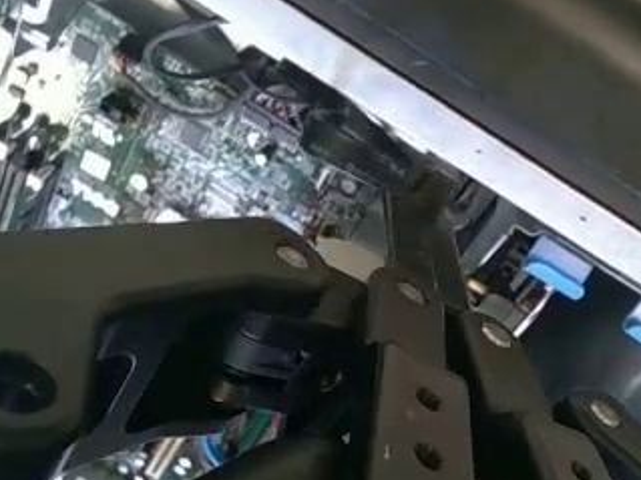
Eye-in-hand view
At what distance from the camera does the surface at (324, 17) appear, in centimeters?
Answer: 17.0 centimeters
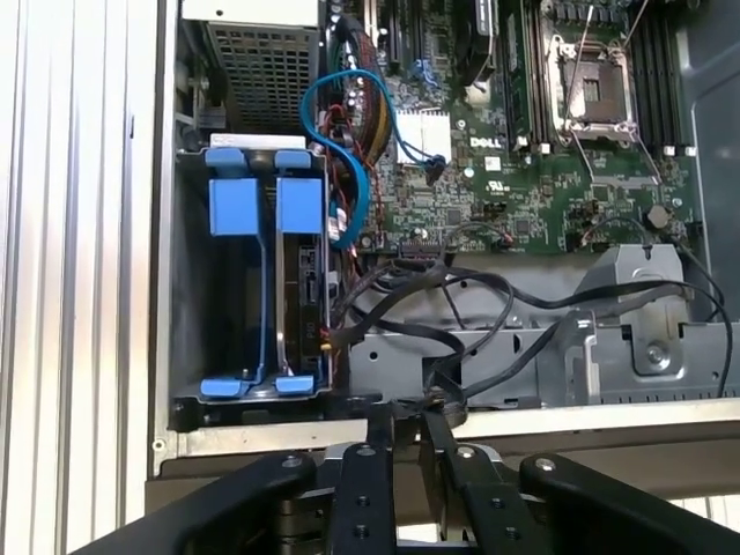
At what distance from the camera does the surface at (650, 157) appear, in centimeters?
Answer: 38.5 centimeters
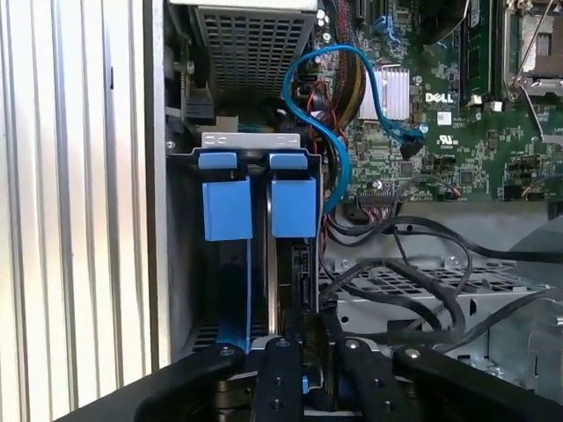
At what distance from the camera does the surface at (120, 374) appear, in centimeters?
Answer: 29.7 centimeters
